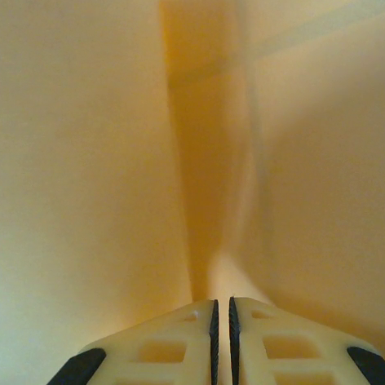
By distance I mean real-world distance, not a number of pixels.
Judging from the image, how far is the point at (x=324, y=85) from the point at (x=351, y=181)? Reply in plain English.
They're about 2.3 centimeters apart.
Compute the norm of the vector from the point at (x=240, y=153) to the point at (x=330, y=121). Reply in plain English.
Roughly 3.1 centimeters in a straight line.
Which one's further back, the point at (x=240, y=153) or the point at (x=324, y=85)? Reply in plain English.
The point at (x=240, y=153), it's more distant.
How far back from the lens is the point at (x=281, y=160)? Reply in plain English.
8.6 centimeters, roughly.
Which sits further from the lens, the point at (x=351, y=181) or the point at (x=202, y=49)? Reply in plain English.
The more distant is the point at (x=202, y=49).
